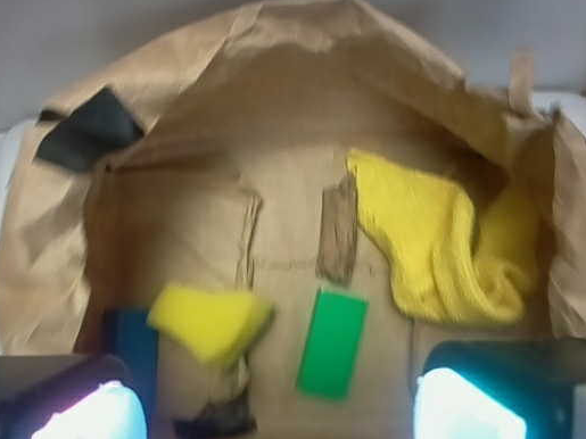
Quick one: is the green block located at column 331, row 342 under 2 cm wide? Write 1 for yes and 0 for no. 0
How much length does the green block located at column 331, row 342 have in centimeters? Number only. 6.3
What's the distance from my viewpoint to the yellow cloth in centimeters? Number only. 20.9
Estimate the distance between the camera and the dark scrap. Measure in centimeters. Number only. 21.8
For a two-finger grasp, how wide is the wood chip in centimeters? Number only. 2.2
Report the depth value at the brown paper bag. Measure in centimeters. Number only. 13.8
